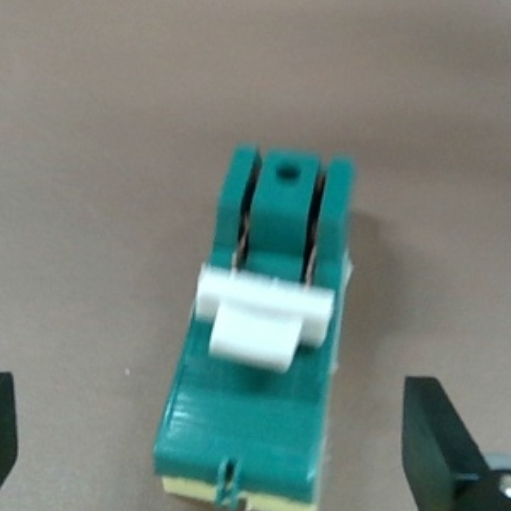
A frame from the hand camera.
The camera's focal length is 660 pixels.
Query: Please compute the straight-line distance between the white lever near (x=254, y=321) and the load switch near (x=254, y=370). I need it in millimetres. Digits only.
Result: 15
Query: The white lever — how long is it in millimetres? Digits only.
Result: 38
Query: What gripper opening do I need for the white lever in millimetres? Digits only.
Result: 24
